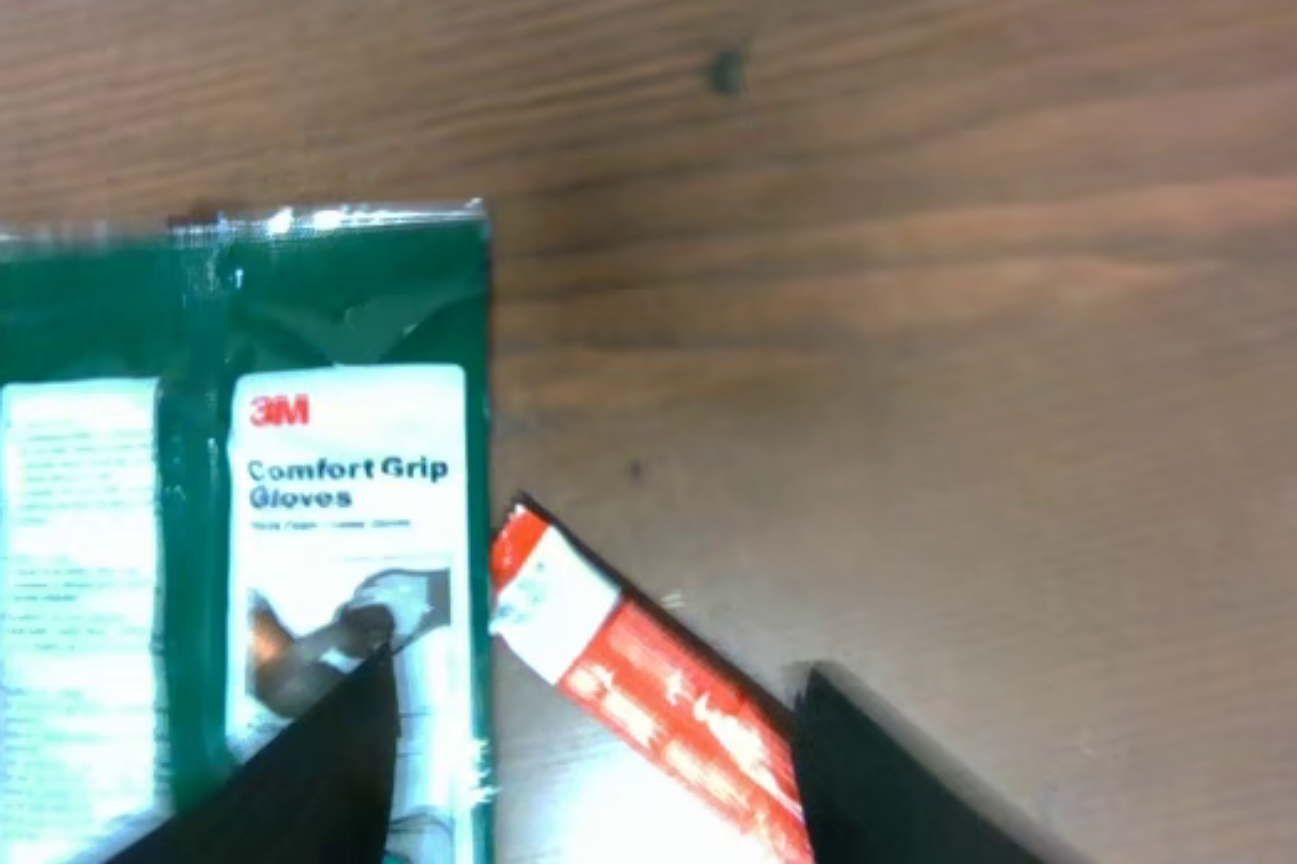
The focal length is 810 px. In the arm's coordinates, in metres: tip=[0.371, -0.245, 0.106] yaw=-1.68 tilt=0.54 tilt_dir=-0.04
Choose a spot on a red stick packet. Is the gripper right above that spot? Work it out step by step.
Red stick packet: pixel (595, 639)
Spot straight below the gripper: (602, 585)
Offset right in the picture ≈ -0.002 m
Offset up in the picture ≈ -0.014 m
Picture right, in the arm's axes = (cos(yaw), sin(yaw)) = (cos(-1.68), sin(-1.68)) = (-0.109, -0.994)
Picture up, in the arm's axes = (-sin(yaw), cos(yaw)) = (0.994, -0.109)
Move = offset right × picture right + offset up × picture up = -0.002 × (-0.109, -0.994) + (-0.014) × (0.994, -0.109) = (-0.014, 0.004) m
Target = tip + move = (0.371, -0.245) + (-0.014, 0.004) = (0.357, -0.241) m
Distance to move = √((-0.014)² + 0.004²) = 0.015 m
Lined up (within 0.02 m)? 0.015 < 0.02, so yes
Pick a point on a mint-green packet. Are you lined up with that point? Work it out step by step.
Mint-green packet: pixel (238, 404)
Spot straight below the gripper: (602, 585)
Offset right in the picture ≈ -0.095 m
Offset up in the picture ≈ 0.046 m
Picture right, in the arm's axes = (cos(yaw), sin(yaw)) = (cos(-1.68), sin(-1.68)) = (-0.109, -0.994)
Picture up, in the arm's axes = (-sin(yaw), cos(yaw)) = (0.994, -0.109)
Move = offset right × picture right + offset up × picture up = -0.095 × (-0.109, -0.994) + 0.046 × (0.994, -0.109) = (0.056, 0.089) m
Target = tip + move = (0.371, -0.245) + (0.056, 0.089) = (0.427, -0.156) m
Distance to move = √(0.056² + 0.089²) = 0.105 m
Lined up (within 0.02 m)? 0.105 ≥ 0.02, so no
